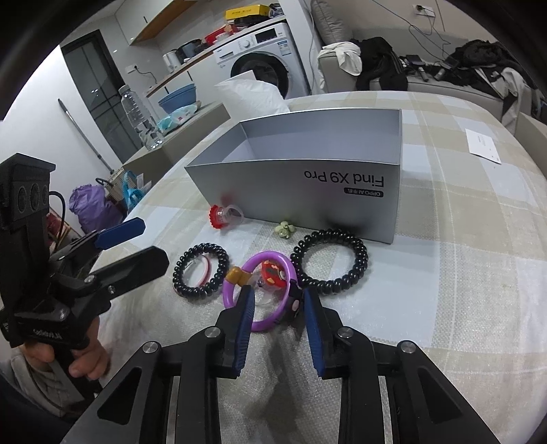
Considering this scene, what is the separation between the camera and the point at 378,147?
0.560 ft

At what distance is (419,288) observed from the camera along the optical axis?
107 millimetres

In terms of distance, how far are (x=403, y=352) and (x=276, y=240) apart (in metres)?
0.126

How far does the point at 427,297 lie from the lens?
10.1cm

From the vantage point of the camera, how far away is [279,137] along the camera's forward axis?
0.716 feet

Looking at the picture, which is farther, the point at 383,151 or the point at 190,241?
the point at 190,241

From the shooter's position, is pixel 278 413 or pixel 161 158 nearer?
pixel 278 413

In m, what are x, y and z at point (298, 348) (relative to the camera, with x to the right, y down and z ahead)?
(0.011, 0.064, 0.109)

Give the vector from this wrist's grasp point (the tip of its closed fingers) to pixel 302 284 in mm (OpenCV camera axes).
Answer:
(13, -7, 0)

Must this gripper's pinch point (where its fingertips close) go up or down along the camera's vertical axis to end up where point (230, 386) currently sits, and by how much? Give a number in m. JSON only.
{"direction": "down", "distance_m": 0.055}

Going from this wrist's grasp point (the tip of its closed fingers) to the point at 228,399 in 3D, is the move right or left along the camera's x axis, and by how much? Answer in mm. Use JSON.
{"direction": "left", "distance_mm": 32}

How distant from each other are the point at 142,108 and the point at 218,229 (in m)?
0.499

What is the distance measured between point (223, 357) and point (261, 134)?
229 mm

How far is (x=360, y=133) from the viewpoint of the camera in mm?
170

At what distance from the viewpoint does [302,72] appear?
41.99 inches

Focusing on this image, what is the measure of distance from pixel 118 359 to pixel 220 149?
0.803 ft

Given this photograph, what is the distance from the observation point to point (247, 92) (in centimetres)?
36.0

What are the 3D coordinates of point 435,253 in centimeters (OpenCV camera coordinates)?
(10.6, 1.1, 11.5)

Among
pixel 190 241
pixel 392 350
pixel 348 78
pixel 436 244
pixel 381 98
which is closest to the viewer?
pixel 392 350

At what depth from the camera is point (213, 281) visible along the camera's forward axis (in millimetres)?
153

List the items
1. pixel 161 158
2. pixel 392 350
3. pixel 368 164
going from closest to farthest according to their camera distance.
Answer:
1. pixel 392 350
2. pixel 368 164
3. pixel 161 158

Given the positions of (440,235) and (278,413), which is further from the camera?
(440,235)

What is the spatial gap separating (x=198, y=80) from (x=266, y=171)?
6.276 feet

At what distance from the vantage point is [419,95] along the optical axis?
308 mm

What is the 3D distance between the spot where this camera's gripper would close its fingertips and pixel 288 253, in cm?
3.7

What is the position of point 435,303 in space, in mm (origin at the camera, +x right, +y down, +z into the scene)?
(93, 39, 96)

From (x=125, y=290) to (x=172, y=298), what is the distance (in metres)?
0.080
